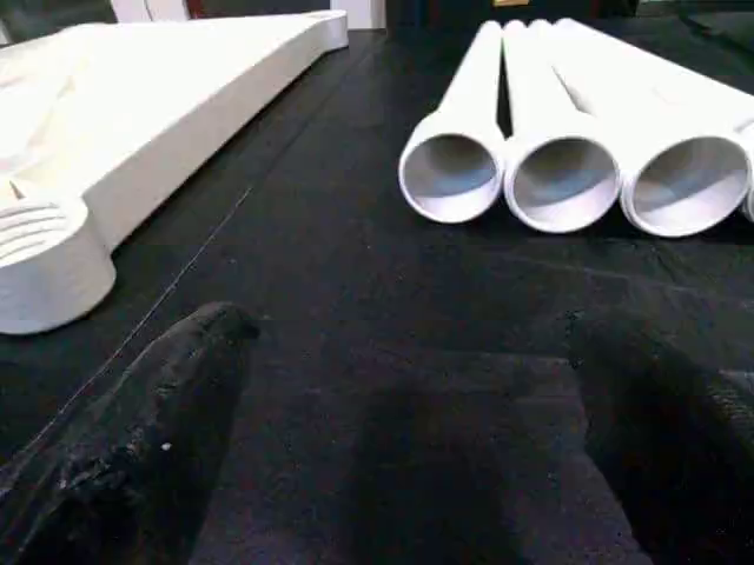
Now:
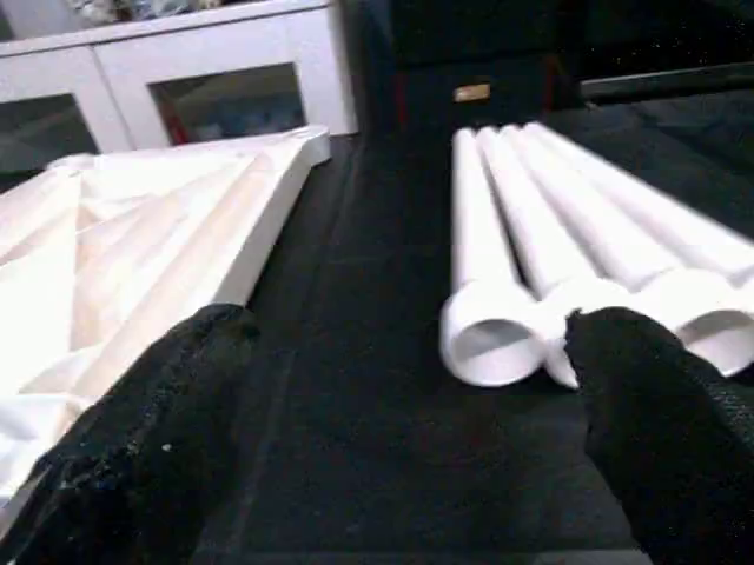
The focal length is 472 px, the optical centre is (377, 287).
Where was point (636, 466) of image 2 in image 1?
on the gripper
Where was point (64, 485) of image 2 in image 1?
on the gripper
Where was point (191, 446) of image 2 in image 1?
on the gripper
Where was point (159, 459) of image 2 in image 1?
on the gripper
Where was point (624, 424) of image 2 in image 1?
on the gripper
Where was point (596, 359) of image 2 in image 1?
on the gripper
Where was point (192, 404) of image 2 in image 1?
on the gripper
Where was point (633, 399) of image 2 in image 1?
on the gripper
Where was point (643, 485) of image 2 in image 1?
on the gripper
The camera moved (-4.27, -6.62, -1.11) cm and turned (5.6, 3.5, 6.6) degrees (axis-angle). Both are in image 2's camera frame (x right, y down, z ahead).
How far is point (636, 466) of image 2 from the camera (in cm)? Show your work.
Match in image 1: it moves with the camera, so can't triangulate
Depth ≈ 8.0 cm
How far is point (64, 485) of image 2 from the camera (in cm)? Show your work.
Match in image 1: it moves with the camera, so can't triangulate
Depth ≈ 5.2 cm
